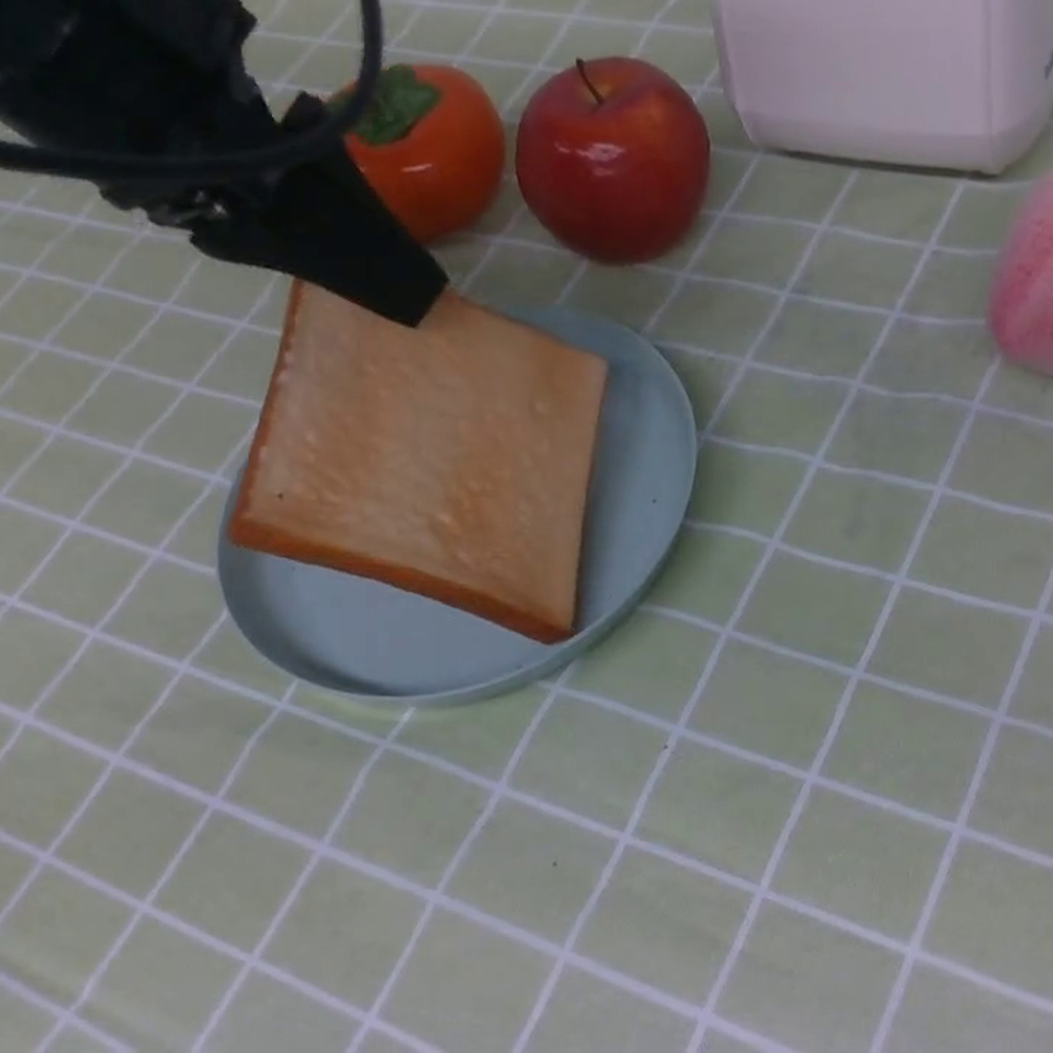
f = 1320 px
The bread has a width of 11.6 cm.
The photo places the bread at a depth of 45.3 cm.
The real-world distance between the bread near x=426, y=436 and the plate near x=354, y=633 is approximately 8.6 cm.
